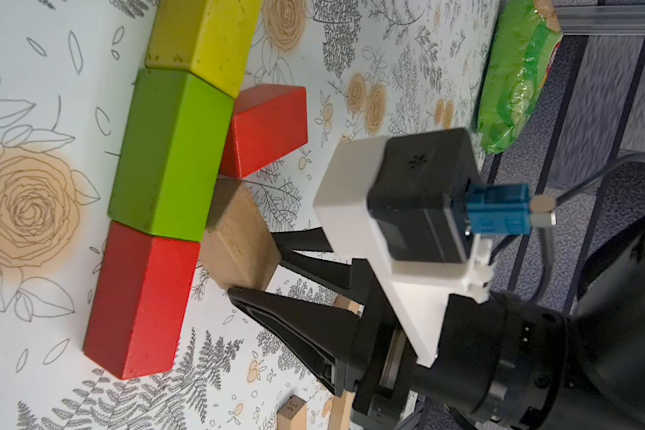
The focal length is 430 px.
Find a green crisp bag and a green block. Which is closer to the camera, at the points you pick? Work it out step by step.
Green crisp bag: pixel (530, 31), depth ~ 56.0 cm
Green block: pixel (177, 128), depth ~ 16.5 cm
Comparison: 16.5 < 56.0
Answer: green block
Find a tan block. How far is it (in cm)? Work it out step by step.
Location: (240, 255)
Edge pixels: (231, 286), (253, 199)
Size in pixels = sqrt((253 - 231)**2 + (286 - 199)**2) = 90 px
Actual size ~ 4.6 cm
Depth = focal length * actual size / size in pixels = 430 * 4.6 / 90 = 22.0 cm
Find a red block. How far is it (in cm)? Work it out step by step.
Location: (143, 289)
Edge pixels: (123, 379), (155, 236)
Size in pixels = sqrt((155 - 123)**2 + (379 - 236)**2) = 147 px
Actual size ~ 5.7 cm
Depth = focal length * actual size / size in pixels = 430 * 5.7 / 147 = 16.7 cm
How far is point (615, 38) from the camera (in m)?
0.74
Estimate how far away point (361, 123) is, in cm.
35.0
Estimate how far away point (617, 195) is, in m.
0.72
